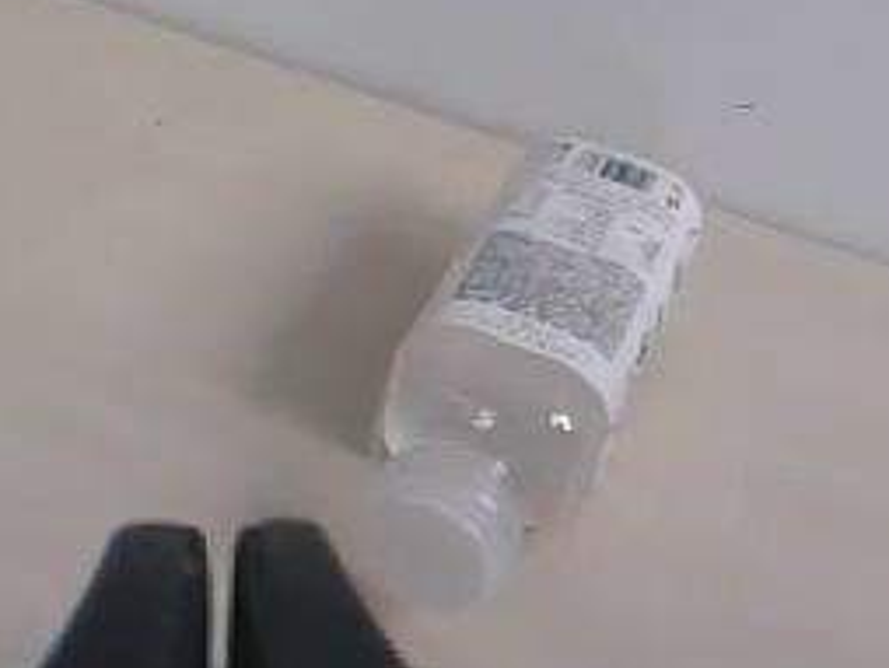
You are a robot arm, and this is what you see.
**Question:** Measure the width of the bottle located at (533, 340) from the image. A rough figure will do.
**Answer:** 6 cm

